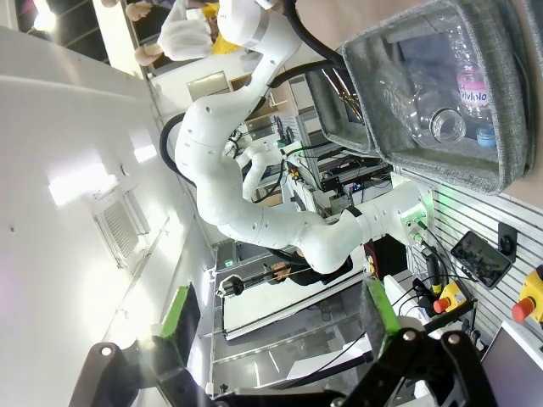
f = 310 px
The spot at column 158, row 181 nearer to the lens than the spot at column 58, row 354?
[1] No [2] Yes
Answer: [1] No
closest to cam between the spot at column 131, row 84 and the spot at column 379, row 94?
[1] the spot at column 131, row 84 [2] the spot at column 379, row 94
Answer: [2] the spot at column 379, row 94
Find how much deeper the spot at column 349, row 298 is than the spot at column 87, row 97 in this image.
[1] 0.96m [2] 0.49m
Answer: [1] 0.96m
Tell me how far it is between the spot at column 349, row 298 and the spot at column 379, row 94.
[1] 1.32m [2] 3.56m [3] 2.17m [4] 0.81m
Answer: [2] 3.56m
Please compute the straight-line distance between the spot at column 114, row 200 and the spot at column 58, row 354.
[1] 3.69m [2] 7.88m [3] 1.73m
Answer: [3] 1.73m
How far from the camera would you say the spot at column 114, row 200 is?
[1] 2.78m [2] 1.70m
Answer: [1] 2.78m
